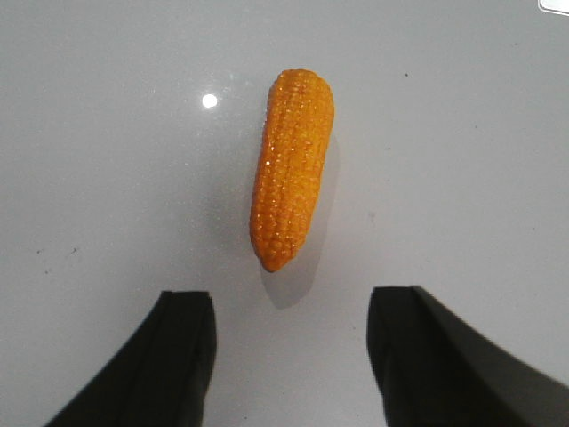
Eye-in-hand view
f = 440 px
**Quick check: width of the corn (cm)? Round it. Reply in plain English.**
Roughly 4 cm.

